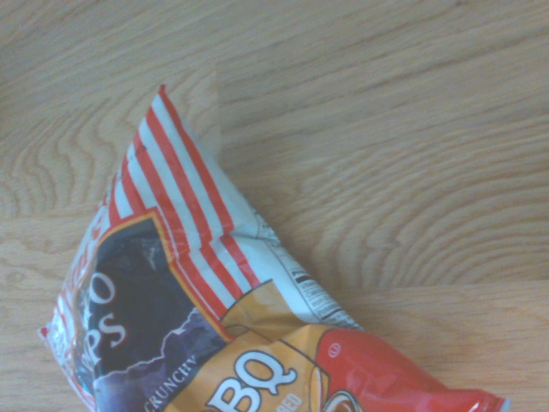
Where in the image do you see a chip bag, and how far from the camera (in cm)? 214,343, 16.1 cm
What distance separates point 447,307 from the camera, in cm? 17.1
